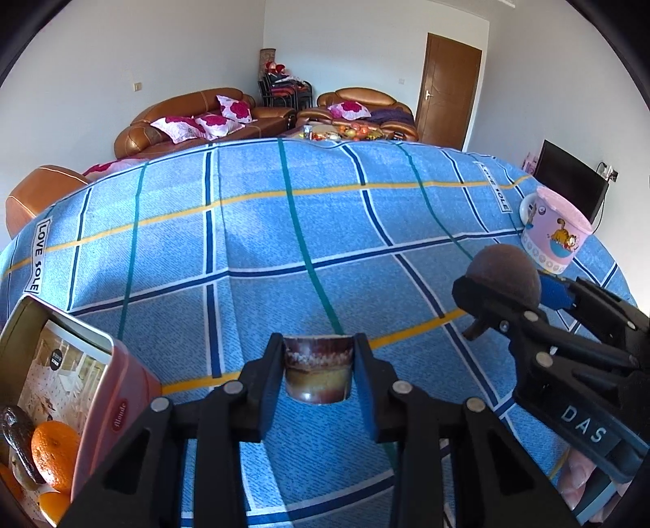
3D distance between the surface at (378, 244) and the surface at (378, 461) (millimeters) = 170
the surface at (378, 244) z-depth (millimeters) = 214
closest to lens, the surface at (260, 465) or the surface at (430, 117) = surface at (260, 465)
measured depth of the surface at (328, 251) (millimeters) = 203
